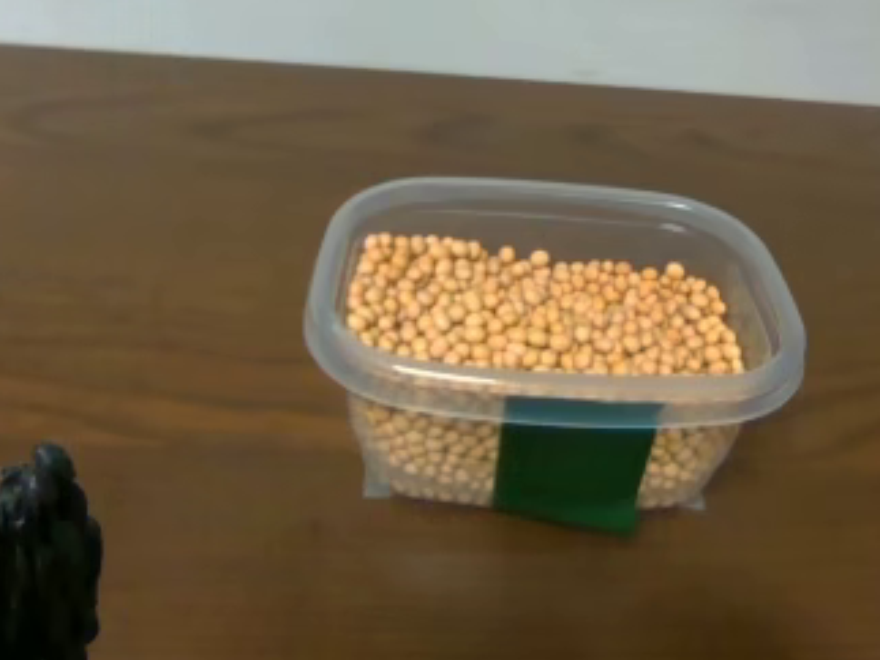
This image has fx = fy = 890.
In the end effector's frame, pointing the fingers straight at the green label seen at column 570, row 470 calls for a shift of 1.8 cm right and 11.6 cm down.
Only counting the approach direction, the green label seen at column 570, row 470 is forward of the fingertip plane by 14.9 cm.
